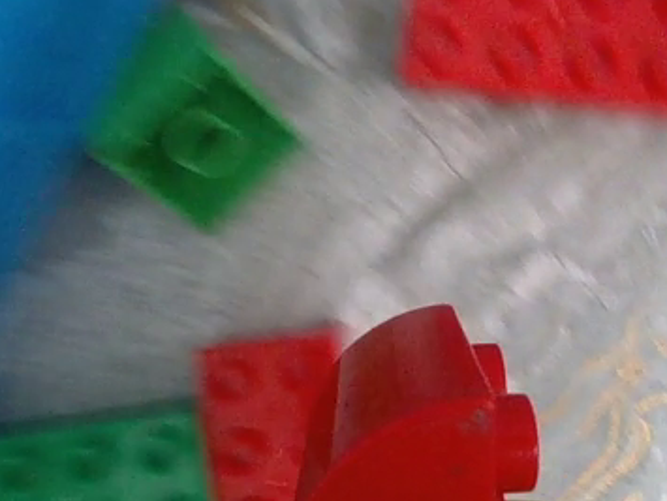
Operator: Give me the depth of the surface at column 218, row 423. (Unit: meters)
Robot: The surface at column 218, row 423 has a depth from the camera of 0.161 m.
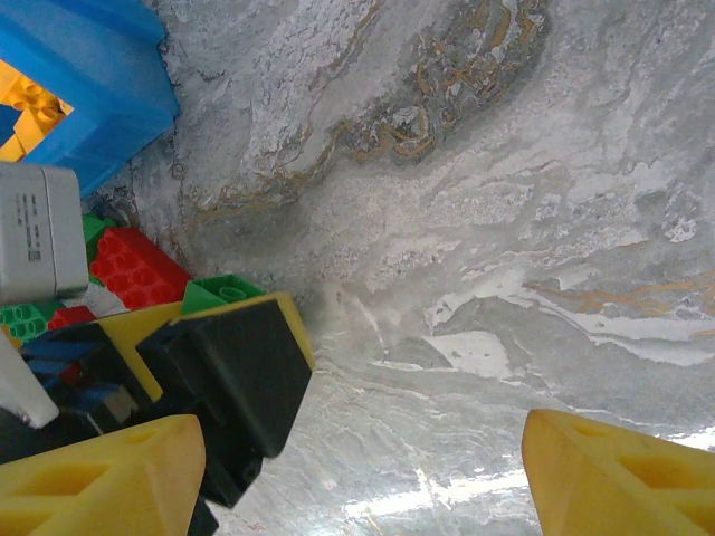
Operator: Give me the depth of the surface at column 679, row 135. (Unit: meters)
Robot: The surface at column 679, row 135 has a depth from the camera of 0.147 m.
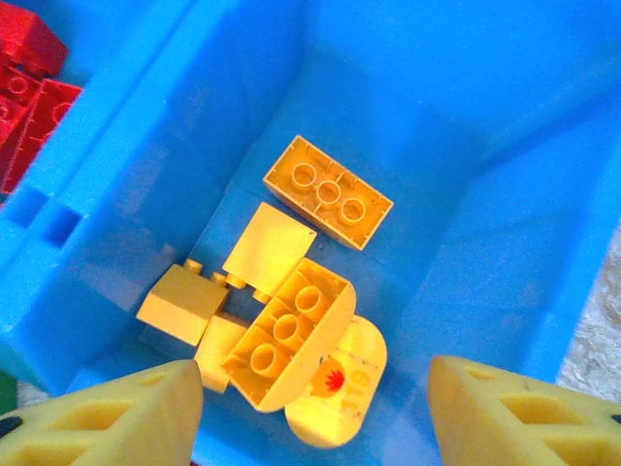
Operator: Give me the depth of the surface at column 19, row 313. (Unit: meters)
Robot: The surface at column 19, row 313 has a depth from the camera of 0.100 m.
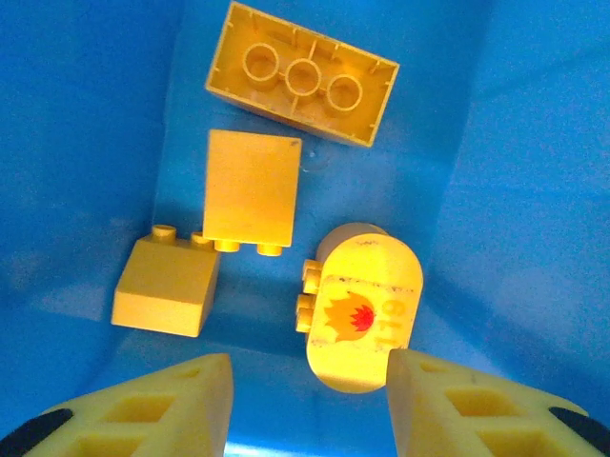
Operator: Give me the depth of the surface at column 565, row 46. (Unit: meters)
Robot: The surface at column 565, row 46 has a depth from the camera of 0.110 m.
